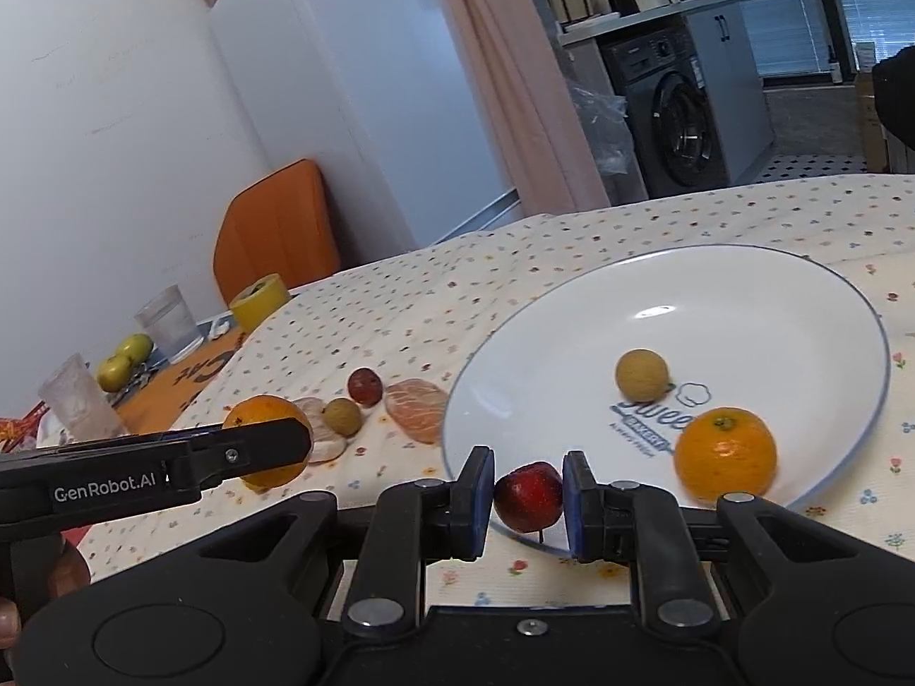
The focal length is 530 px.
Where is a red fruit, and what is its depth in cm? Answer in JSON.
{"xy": [530, 494], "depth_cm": 12.2}
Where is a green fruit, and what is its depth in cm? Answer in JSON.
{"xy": [134, 348], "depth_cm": 74.2}
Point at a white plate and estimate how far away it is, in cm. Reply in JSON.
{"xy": [765, 332], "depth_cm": 25.4}
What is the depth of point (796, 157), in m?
2.38
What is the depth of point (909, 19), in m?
1.65
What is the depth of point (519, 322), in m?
0.31
